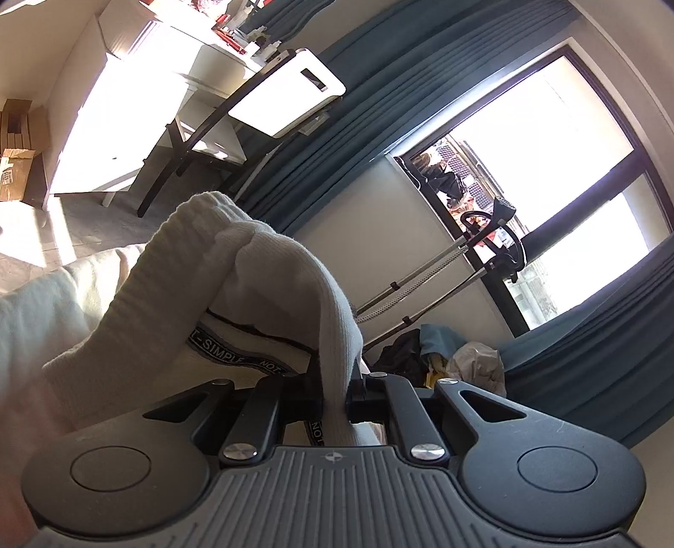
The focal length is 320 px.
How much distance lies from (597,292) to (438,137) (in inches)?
47.42

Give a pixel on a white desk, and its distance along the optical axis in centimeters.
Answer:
[137,125], 75.7 centimeters

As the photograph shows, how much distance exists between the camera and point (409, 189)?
155.8 cm

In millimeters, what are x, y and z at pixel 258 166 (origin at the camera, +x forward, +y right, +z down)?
(1590, -415, -569)

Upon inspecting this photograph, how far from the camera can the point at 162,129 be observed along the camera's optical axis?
33.56 inches

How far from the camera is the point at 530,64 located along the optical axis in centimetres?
128.1

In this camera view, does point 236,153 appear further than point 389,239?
No

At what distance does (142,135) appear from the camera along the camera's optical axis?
809 mm

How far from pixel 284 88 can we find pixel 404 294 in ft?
3.40

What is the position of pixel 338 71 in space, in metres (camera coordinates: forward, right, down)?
(1.475, 0.013, -1.093)

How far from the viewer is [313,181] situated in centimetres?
161.4

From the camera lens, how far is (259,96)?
900 mm

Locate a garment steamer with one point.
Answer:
(501, 264)

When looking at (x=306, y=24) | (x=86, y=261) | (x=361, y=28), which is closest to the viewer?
(x=86, y=261)

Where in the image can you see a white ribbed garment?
(269, 271)

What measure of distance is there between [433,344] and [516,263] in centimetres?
51.3

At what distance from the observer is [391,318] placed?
5.146 feet

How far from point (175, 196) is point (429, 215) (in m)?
1.26

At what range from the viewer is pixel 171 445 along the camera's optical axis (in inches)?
2.23

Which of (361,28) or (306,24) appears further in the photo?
(361,28)
